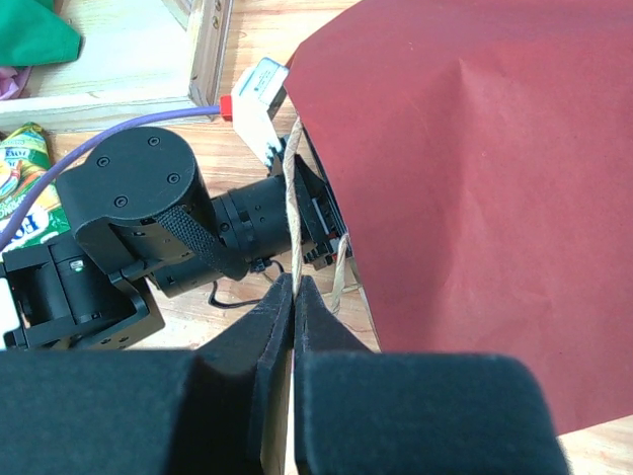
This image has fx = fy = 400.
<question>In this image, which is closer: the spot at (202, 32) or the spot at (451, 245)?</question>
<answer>spot at (451, 245)</answer>
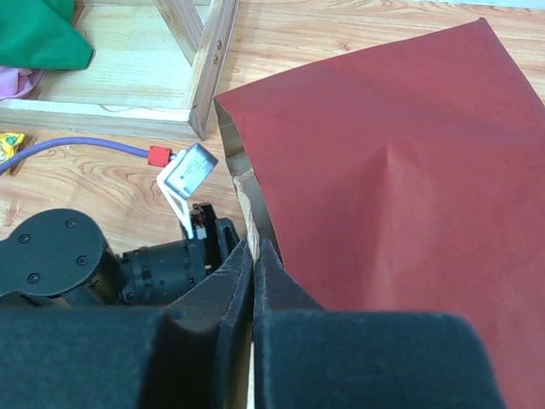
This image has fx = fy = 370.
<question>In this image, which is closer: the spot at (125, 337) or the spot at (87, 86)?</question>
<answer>spot at (125, 337)</answer>
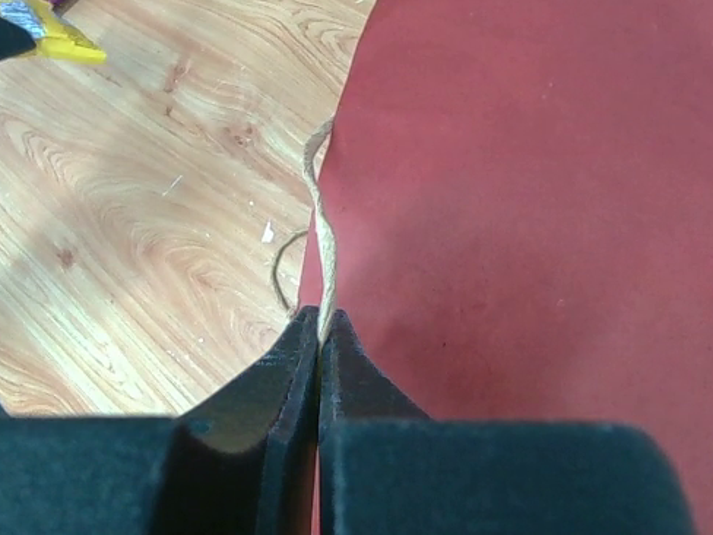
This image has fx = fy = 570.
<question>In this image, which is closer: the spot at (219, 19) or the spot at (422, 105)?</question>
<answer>spot at (422, 105)</answer>
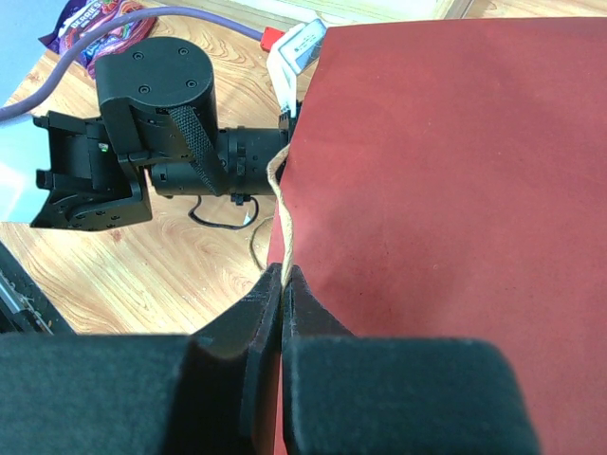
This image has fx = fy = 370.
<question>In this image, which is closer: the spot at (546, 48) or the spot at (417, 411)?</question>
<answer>spot at (417, 411)</answer>
